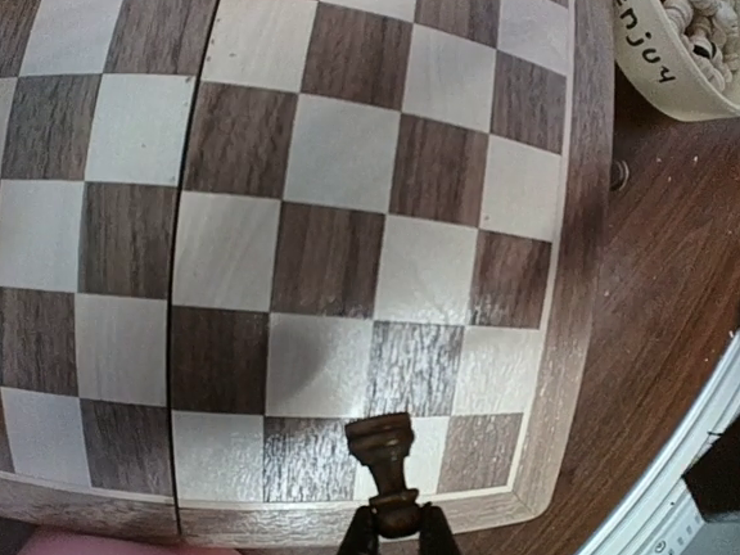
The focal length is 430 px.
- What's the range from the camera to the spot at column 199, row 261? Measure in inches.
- 4.3 inches
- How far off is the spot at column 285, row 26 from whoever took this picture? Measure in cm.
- 10.9 centimetres
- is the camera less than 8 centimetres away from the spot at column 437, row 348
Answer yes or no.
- no
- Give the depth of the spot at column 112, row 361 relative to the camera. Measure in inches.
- 4.2 inches
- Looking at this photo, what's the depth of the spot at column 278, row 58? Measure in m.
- 0.109 metres
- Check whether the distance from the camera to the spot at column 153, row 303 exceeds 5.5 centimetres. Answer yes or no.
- yes
